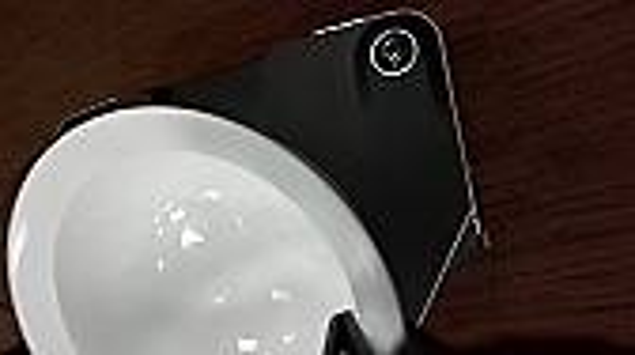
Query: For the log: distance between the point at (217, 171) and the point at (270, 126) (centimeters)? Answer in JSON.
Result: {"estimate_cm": 30.6}
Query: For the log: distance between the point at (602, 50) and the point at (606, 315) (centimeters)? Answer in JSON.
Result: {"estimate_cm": 44.5}
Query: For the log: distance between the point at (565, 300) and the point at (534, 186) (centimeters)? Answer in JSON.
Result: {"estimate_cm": 20.7}
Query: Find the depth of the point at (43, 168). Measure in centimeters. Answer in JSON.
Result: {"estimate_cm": 14.5}
